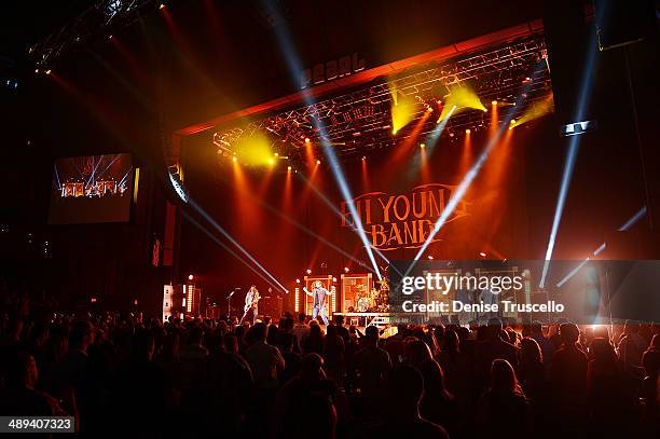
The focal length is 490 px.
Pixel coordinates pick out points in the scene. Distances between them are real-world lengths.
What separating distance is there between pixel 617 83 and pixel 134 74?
13.3m

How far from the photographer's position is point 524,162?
1698 cm

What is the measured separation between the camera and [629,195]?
12.8m

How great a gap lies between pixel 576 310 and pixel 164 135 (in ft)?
44.4

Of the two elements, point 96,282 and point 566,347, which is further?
point 96,282

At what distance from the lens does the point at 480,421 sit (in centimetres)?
290

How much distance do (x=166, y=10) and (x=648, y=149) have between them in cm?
1195

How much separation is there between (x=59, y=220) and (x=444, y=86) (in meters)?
14.9

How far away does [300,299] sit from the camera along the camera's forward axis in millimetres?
21234

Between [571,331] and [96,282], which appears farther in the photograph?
[96,282]

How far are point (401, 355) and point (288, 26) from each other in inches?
384

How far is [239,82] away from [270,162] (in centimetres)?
651

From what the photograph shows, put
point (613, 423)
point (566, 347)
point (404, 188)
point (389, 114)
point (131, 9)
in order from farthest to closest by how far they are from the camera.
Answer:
1. point (404, 188)
2. point (389, 114)
3. point (131, 9)
4. point (566, 347)
5. point (613, 423)

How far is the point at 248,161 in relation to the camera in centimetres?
2048

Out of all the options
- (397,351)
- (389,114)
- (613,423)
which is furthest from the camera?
(389,114)

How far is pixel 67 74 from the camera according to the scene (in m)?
16.2

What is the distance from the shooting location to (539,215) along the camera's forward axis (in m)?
16.3

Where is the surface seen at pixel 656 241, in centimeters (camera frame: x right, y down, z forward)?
(539, 36, 805)

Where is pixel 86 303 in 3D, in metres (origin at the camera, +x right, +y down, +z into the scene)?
(-8.83, 3.05, 17.69)

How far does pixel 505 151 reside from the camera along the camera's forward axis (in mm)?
17375

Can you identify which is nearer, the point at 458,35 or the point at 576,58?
the point at 576,58

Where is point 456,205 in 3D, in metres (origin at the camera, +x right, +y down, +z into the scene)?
(4.77, -0.53, 18.34)

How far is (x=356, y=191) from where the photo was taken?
68.0 ft
